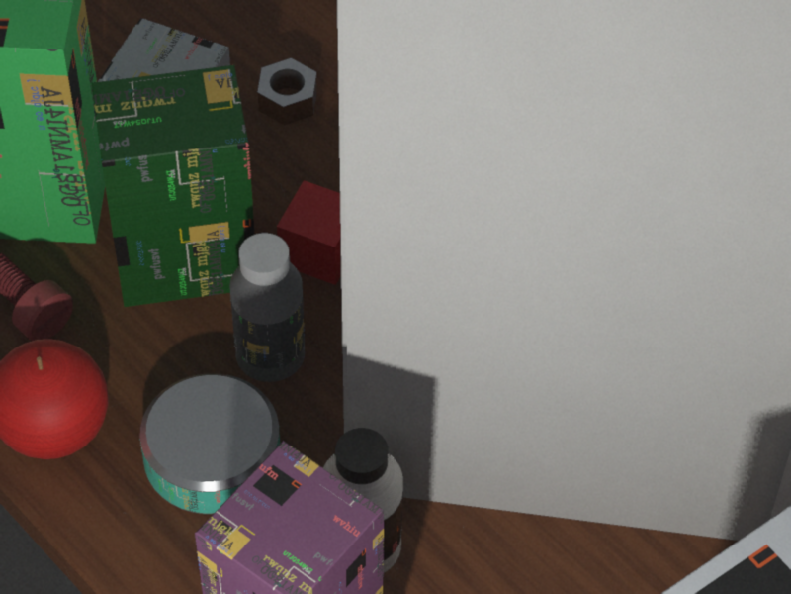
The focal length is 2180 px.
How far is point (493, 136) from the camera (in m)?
1.054
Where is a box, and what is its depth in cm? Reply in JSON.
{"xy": [175, 181], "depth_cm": 133.0}
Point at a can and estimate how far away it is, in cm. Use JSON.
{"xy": [206, 439], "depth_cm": 132.6}
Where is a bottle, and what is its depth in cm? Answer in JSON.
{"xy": [267, 310], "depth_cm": 133.1}
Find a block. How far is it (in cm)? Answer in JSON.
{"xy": [313, 232], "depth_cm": 141.1}
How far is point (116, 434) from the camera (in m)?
1.369
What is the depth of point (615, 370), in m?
1.201
